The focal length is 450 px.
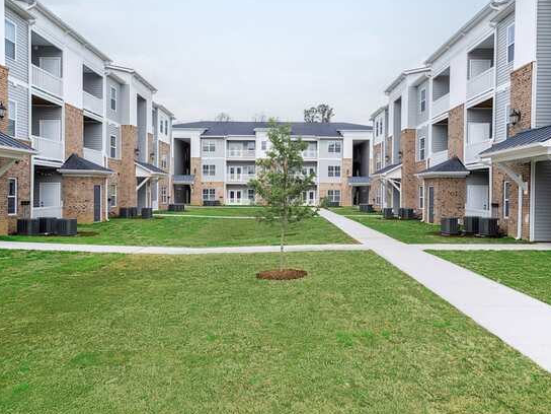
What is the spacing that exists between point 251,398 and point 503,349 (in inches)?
128

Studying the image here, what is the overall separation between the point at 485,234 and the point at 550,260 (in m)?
6.89

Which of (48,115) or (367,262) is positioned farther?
(48,115)

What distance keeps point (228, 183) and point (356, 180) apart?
56.4 ft

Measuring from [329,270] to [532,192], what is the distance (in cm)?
1079

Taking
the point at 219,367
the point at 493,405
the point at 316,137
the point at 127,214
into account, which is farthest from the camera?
the point at 316,137

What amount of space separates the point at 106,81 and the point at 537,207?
27191 millimetres

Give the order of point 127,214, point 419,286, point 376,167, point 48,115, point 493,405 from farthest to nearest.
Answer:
1. point 376,167
2. point 127,214
3. point 48,115
4. point 419,286
5. point 493,405

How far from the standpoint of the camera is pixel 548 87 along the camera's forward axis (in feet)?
56.1

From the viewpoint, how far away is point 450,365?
506 cm

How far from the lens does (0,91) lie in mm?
18197

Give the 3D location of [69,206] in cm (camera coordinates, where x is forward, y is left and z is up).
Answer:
(2532, 1168, 3)

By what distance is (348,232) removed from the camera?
2069 centimetres

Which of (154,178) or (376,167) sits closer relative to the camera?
(154,178)

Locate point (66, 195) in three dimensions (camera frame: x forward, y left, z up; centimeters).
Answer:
(2522, 1180, 66)

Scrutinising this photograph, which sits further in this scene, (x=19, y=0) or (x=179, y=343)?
(x=19, y=0)

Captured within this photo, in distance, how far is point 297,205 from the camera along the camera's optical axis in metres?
11.0

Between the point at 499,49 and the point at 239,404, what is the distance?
21.7m

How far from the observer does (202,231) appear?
23036 millimetres

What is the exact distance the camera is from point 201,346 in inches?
226

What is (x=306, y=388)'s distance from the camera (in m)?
4.54

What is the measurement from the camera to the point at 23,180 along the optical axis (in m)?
20.7

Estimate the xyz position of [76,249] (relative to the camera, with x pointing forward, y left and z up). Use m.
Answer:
(15.21, 6.77, -1.43)
